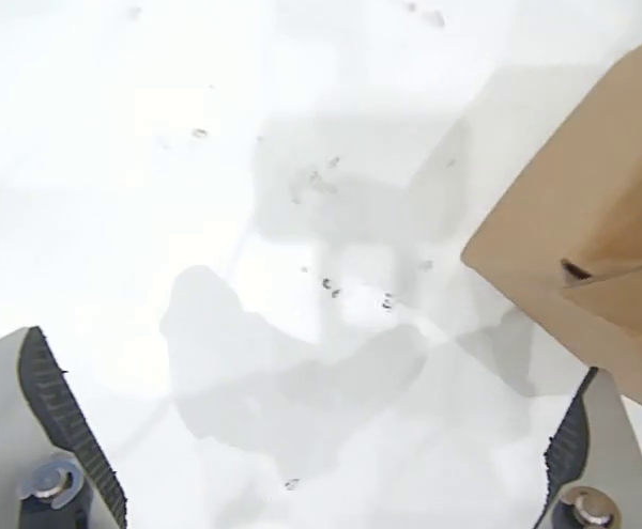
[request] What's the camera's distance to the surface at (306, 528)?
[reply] 0.184 m.
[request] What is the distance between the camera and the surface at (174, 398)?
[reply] 0.181 m.
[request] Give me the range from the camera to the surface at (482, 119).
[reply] 0.178 m.
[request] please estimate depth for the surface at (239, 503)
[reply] 0.183 m.
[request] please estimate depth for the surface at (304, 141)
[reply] 0.177 m.
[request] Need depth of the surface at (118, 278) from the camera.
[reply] 0.178 m.
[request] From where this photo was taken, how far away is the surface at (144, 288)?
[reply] 0.179 m.
